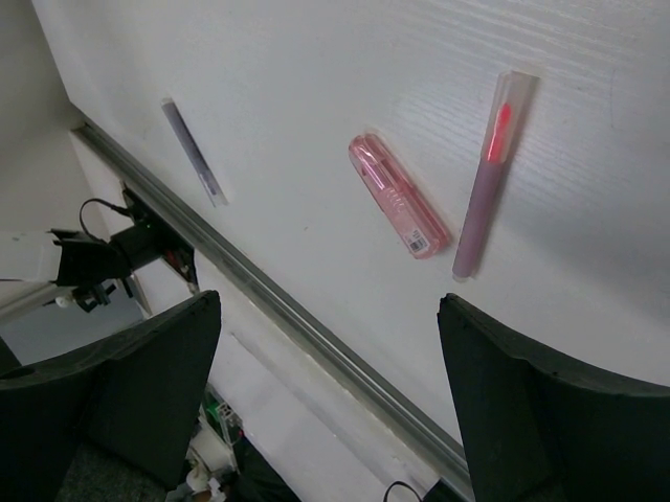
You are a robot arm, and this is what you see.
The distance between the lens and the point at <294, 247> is 37.8 cm.
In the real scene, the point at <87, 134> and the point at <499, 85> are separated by 75.1 cm, point to point.
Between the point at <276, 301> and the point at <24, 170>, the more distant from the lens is the point at <24, 170>.
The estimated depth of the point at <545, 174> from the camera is 18.7 cm.
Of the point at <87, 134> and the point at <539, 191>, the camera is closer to the point at <539, 191>.
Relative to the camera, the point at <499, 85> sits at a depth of 17.7 cm.
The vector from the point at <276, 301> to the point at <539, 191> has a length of 34.0 cm.
